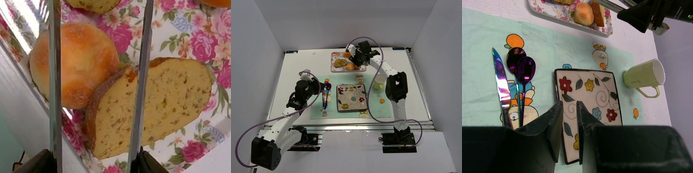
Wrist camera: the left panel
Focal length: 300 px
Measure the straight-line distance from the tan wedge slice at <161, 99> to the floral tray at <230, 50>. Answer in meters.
0.113 m
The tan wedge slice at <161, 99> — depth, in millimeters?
234 mm
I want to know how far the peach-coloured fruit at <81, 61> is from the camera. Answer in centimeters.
21.9 cm
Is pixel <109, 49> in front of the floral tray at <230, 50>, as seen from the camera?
yes
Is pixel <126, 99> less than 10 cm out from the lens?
no
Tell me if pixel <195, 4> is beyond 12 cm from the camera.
yes
